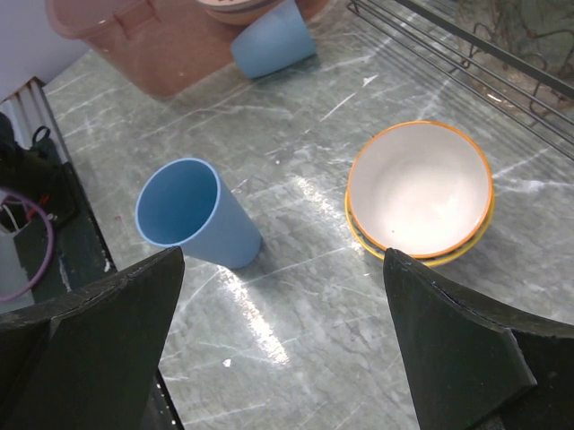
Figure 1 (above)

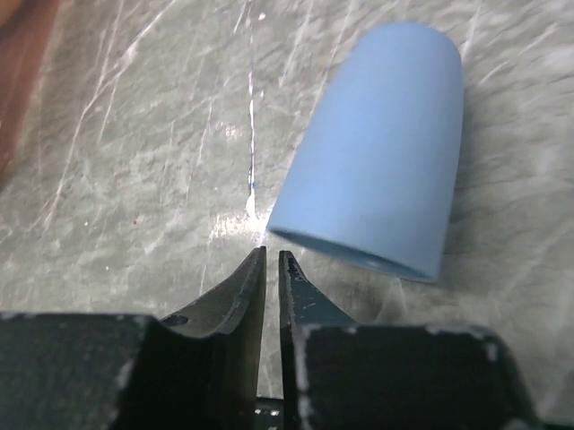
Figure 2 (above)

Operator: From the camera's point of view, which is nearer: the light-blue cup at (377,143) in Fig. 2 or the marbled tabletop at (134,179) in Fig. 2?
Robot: light-blue cup
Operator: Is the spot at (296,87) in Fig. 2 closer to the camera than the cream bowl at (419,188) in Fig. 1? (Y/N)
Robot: Y.
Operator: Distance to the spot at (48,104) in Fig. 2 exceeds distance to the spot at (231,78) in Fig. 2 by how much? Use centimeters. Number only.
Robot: 7.1
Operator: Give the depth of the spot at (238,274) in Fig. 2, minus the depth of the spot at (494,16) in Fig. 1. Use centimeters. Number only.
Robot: -24.5
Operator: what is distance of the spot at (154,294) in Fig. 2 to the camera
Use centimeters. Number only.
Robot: 24.5
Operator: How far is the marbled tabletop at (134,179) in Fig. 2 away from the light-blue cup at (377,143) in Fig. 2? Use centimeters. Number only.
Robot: 20.4
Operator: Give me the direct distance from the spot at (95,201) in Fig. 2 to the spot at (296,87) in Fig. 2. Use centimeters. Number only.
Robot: 18.3
